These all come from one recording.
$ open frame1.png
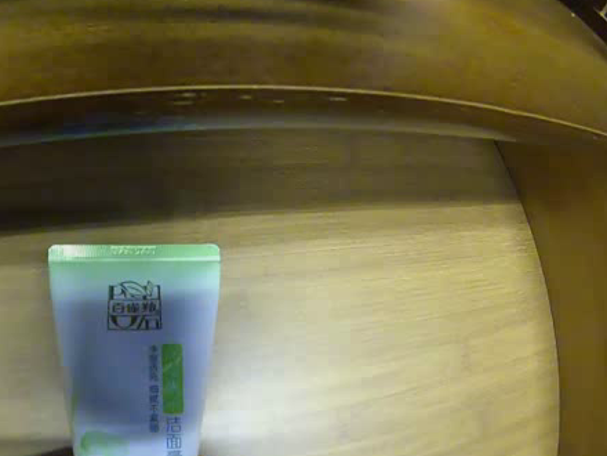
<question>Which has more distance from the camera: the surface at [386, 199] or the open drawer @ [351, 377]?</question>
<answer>the surface at [386, 199]</answer>
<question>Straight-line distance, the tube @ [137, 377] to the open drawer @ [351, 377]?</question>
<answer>11.1 cm</answer>
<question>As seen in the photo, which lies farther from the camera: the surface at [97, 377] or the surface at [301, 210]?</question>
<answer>the surface at [301, 210]</answer>
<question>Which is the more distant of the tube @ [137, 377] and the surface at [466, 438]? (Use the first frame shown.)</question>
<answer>the surface at [466, 438]</answer>
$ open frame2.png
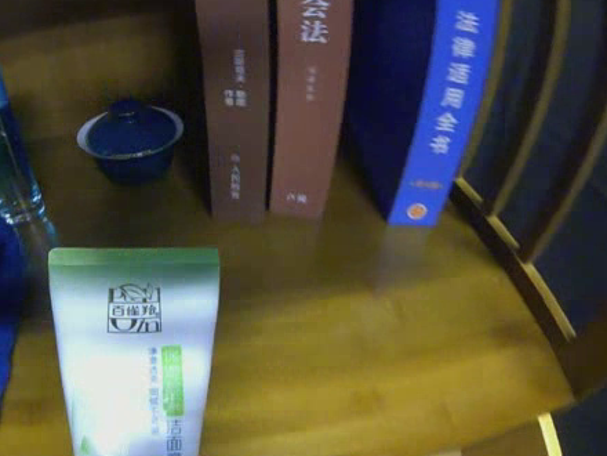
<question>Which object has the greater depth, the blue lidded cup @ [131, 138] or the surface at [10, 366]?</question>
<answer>the blue lidded cup @ [131, 138]</answer>
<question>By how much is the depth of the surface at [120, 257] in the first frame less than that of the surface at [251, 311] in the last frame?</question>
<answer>16.3 cm</answer>
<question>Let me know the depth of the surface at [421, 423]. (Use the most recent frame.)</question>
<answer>21.2 cm</answer>
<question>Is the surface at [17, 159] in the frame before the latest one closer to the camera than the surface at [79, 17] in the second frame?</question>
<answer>yep</answer>
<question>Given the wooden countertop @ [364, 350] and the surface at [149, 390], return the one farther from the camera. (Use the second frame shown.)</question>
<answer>the wooden countertop @ [364, 350]</answer>
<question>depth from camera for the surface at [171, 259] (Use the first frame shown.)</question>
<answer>9.3 cm</answer>
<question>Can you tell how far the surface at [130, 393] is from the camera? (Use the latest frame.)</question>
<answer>9.2 cm</answer>
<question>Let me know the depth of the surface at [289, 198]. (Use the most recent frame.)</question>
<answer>30.8 cm</answer>
